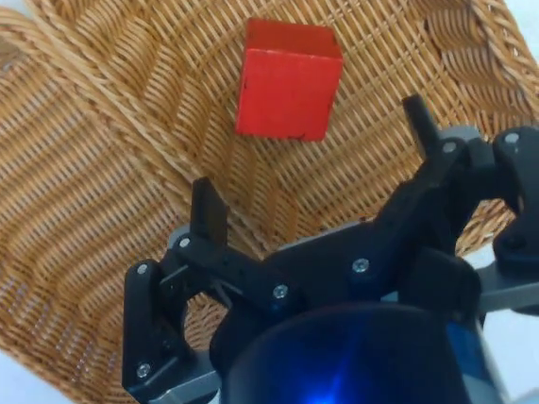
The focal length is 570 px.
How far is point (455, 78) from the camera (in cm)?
36.3
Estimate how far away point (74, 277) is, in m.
0.457
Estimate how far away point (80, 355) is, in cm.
46.8
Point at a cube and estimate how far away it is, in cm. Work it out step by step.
Position in the image: (287, 80)
Edge pixels: (283, 138), (297, 24)
Size in pixels = √((297 - 283)² + (138 - 24)²) = 115 px
Physical size ≈ 6.5 cm
Distance = focal length × physical size / size in pixels = 570 × 6.5 / 115 = 32.2 cm
